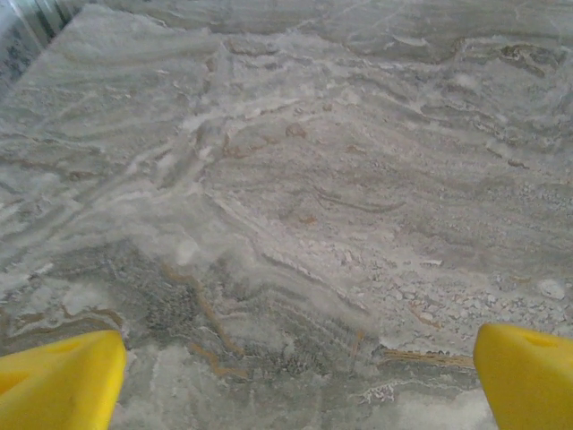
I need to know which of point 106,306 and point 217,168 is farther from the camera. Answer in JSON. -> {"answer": "point 217,168"}
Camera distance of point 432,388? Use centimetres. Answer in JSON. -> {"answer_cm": 13.9}
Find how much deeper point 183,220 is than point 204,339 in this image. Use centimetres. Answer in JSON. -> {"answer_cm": 4.0}
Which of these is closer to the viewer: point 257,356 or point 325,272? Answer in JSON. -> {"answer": "point 257,356"}
